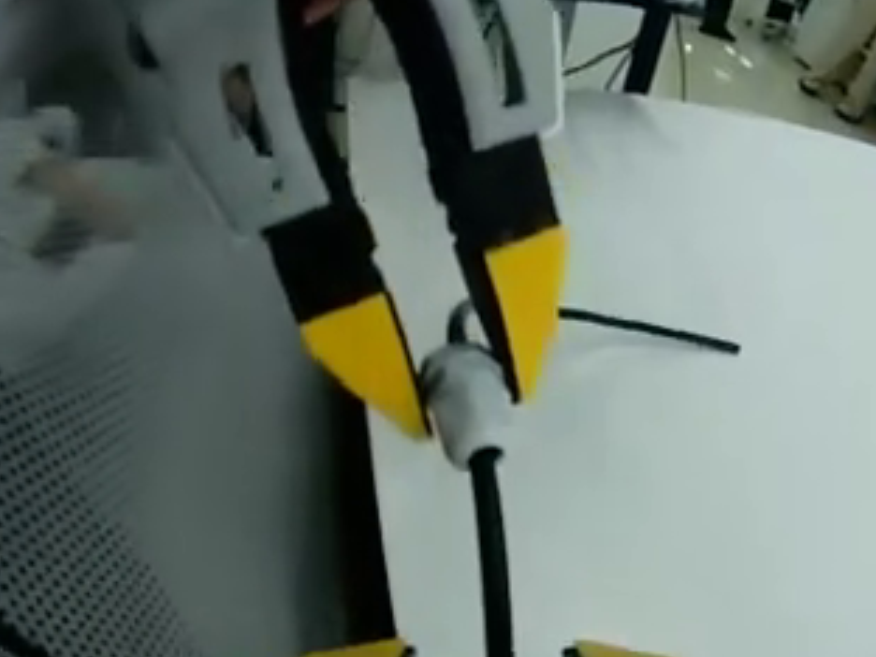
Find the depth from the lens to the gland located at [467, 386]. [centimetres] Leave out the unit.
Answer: 14.5
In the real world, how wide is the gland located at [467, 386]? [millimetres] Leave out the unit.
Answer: 20
